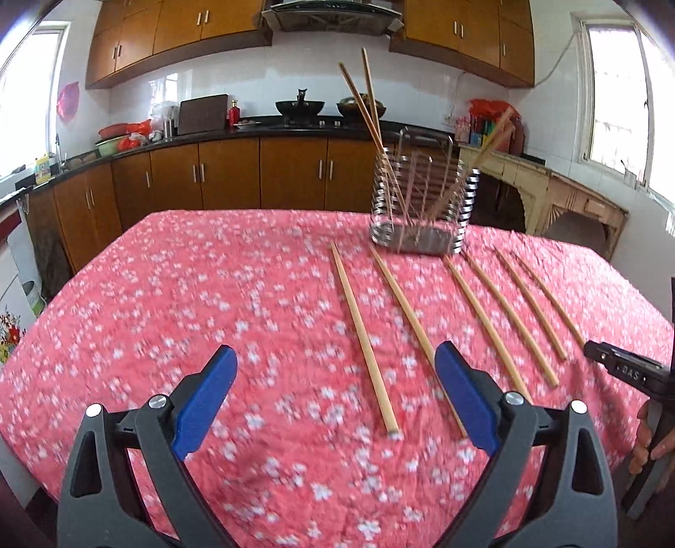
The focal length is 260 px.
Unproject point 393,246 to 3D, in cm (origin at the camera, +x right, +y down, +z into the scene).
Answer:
(7.7, -3.7, 35.0)

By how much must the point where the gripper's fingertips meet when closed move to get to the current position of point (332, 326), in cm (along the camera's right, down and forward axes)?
(-0.4, 1.1, 9.2)

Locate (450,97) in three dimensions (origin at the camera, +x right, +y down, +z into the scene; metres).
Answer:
(0.911, -1.423, 1.593)

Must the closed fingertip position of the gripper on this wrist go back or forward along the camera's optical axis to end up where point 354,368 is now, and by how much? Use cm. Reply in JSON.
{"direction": "forward", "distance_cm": 5.5}

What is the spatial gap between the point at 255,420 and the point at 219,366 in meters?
0.076

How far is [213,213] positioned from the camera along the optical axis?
1.441 feet

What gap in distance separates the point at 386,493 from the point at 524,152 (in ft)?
7.608

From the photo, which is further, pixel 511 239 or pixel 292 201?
pixel 292 201

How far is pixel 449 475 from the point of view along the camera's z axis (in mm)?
112

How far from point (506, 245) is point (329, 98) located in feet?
5.729

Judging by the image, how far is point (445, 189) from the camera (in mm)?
316

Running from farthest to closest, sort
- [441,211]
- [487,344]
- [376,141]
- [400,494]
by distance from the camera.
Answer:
[441,211] > [376,141] > [487,344] > [400,494]

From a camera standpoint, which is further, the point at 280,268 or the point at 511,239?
the point at 511,239

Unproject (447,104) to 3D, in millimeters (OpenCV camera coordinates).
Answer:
(885, -1359, 1629)

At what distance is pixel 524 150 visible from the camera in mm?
1515

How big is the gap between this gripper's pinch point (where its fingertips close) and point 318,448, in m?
0.070

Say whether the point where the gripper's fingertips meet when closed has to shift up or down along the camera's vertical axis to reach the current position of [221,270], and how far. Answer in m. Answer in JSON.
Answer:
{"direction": "up", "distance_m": 0.039}

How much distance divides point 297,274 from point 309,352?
4.47 inches

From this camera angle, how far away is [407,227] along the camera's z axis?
33.9cm

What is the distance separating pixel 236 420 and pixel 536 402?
9.08 inches

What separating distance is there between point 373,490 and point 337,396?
71mm

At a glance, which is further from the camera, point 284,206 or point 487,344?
point 284,206

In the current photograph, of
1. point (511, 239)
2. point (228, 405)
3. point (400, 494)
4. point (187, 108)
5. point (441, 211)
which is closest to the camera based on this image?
point (400, 494)

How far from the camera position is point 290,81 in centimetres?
150.6

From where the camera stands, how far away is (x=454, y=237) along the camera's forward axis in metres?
0.347

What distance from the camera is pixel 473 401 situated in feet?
0.229

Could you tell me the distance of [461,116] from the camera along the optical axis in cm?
167.5
